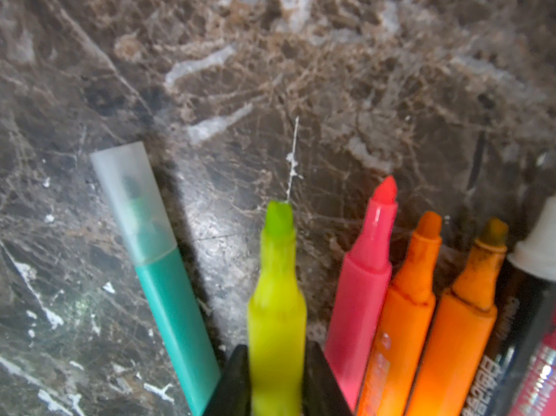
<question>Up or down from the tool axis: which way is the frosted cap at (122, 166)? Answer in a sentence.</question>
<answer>To aim directly at the frosted cap at (122, 166), the end effector must shift, in its own frame, up.</answer>
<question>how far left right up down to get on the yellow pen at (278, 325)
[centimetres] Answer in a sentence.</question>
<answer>Go 0.0 cm to the right and 2.8 cm up.</answer>
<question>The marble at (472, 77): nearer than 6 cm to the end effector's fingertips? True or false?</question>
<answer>false</answer>
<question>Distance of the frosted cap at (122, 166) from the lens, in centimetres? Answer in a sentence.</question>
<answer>Its depth is about 8.9 cm.</answer>
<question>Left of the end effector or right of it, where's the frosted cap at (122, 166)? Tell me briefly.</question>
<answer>Left for the frosted cap at (122, 166).</answer>
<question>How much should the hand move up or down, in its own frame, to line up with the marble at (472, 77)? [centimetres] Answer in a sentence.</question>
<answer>The gripper's vertical error to the marble at (472, 77), expressed in its own frame, is 8.3 cm up.</answer>
